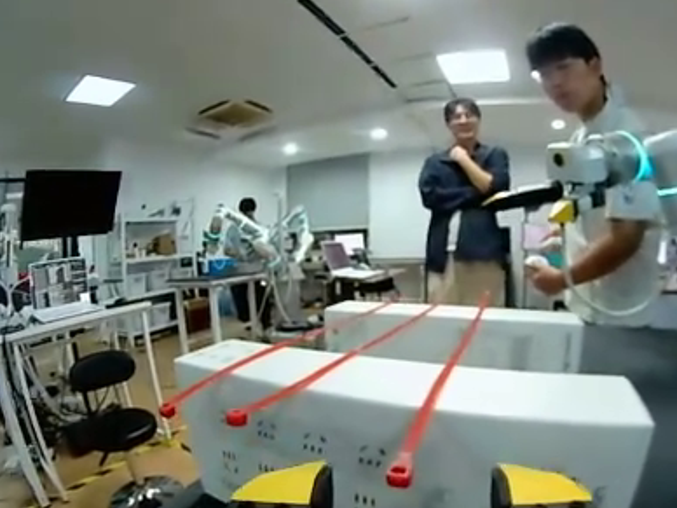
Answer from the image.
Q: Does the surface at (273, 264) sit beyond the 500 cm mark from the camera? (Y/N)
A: N
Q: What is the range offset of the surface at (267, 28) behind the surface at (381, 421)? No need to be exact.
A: approx. 225 cm
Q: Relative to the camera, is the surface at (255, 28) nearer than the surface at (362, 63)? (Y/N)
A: Y
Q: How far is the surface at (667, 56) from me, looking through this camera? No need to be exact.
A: approx. 183 cm
